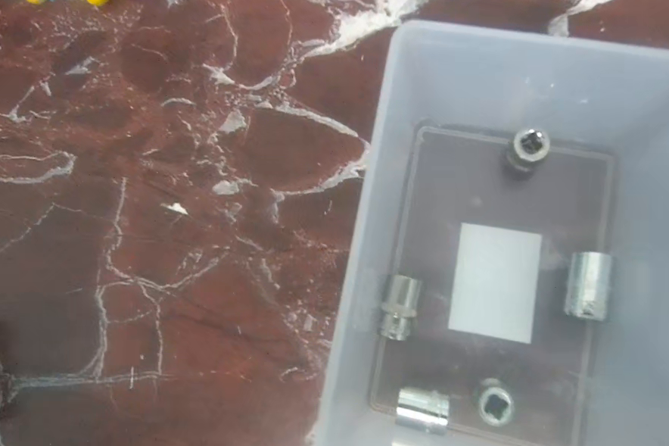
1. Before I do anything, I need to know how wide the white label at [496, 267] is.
Approximately 36 millimetres
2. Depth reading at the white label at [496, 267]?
Approximately 230 millimetres
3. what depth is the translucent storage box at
Approximately 230 millimetres
